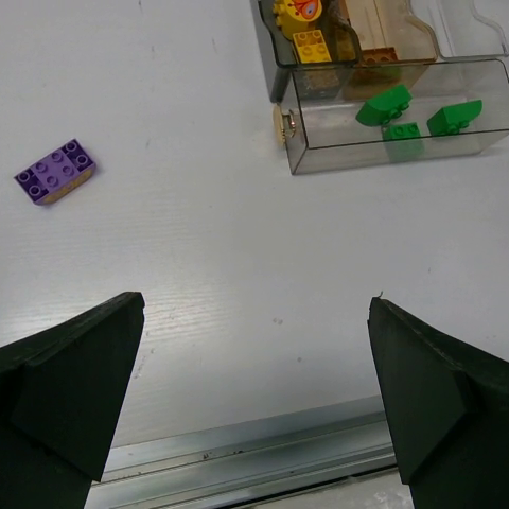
Is a small rightward camera yaw a good way to centre the purple brick located at column 55, row 171? no
As a diptych made by cutting this image in two, which panel omits the purple brick located at column 55, row 171, right or left? right
